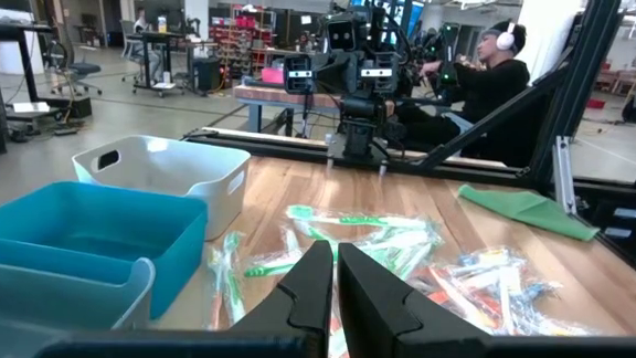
Can you tell me the distance from the gripper's fingers to the teal bin near 76,230? Answer: 16.8 inches
